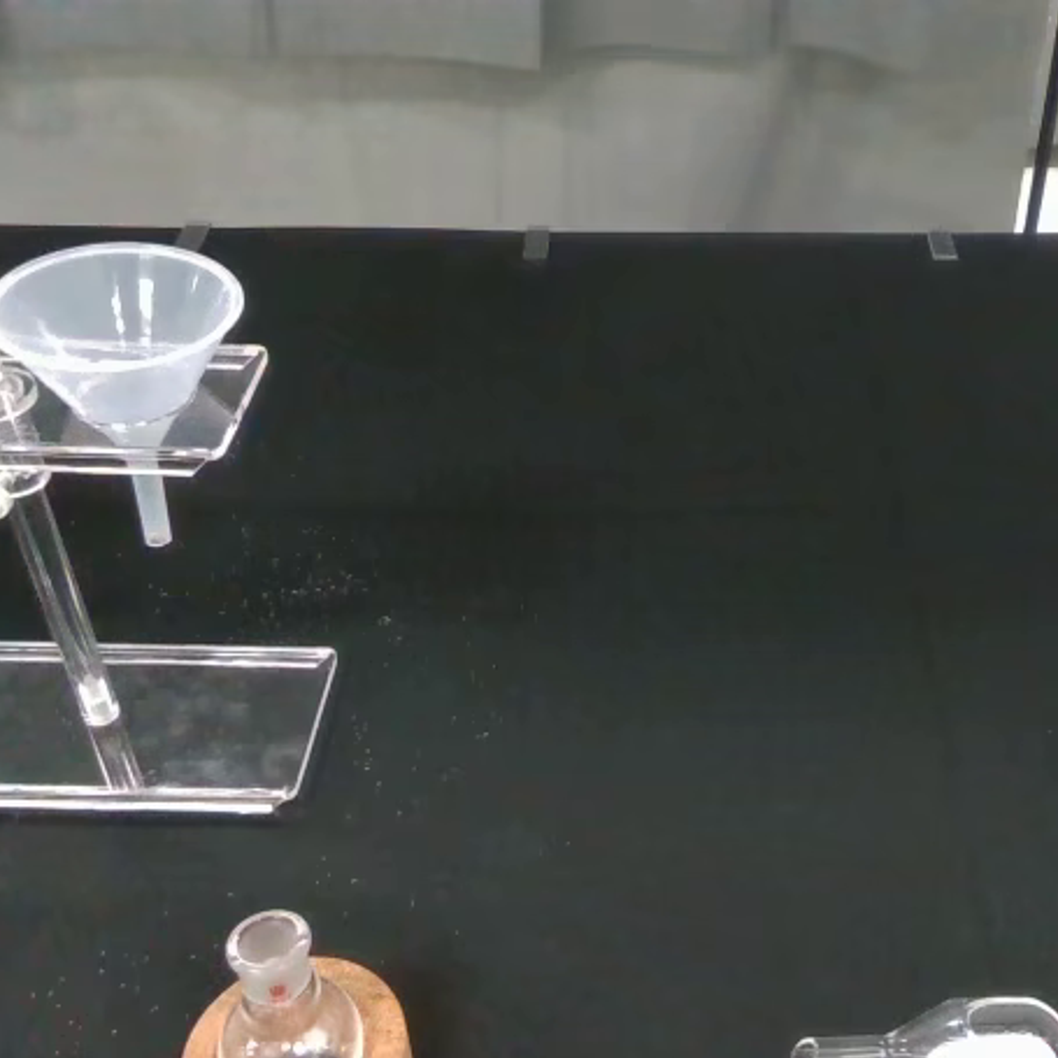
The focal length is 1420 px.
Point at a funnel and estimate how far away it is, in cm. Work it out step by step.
Location: (112, 331)
Opposite edges: (43, 259), (202, 380)
Size in pixels = √((202 - 43)² + (380 - 259)²) = 200 px
True size ≈ 7.7 cm
Depth = focal length × true size / size in pixels = 1420 × 7.7 / 200 = 54.7 cm
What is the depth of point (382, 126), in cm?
138.7
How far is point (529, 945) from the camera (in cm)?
58.2
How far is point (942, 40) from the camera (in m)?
1.342
